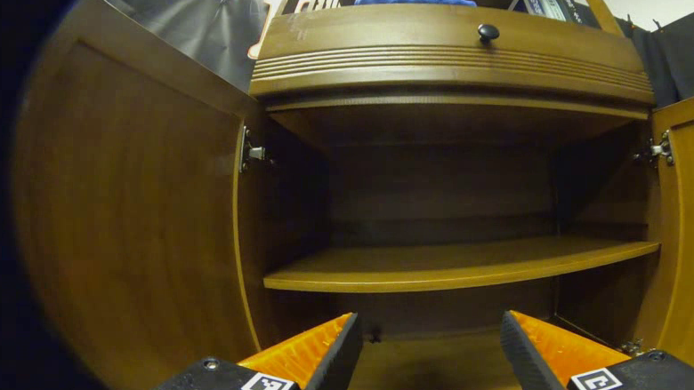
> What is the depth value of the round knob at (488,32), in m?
From where the picture was taken, the round knob at (488,32) is about 0.234 m away.
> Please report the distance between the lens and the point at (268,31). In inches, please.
The point at (268,31) lies at roughly 12.0 in from the camera.
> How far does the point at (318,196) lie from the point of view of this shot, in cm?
The z-distance from the camera to the point at (318,196) is 53.9 cm.
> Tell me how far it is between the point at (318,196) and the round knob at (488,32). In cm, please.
The segment joining the point at (318,196) and the round knob at (488,32) has a length of 41.8 cm.
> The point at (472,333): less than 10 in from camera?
no
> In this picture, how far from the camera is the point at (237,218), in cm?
Seen from the camera, the point at (237,218) lies at a depth of 27.3 cm.
